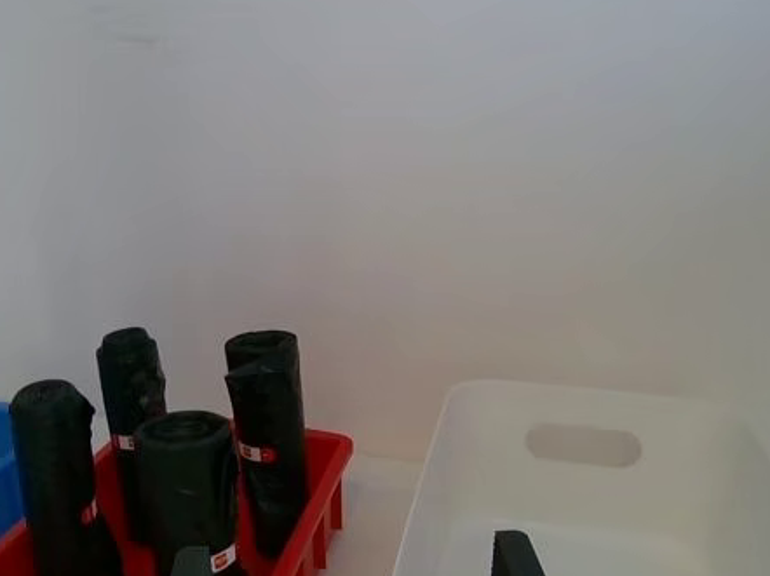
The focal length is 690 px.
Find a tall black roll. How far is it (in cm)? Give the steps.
Pixel: (187, 451)
Edge pixels: (154, 545), (236, 532)
Size in the image = √((236 - 154)² + (545 - 532)²) = 83 px
Real size ≈ 4.1 cm
Depth = focal length × real size / size in the image = 690 × 4.1 / 83 = 34.1 cm
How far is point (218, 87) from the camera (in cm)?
54.1
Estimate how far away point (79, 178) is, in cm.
60.6
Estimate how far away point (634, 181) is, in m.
0.477
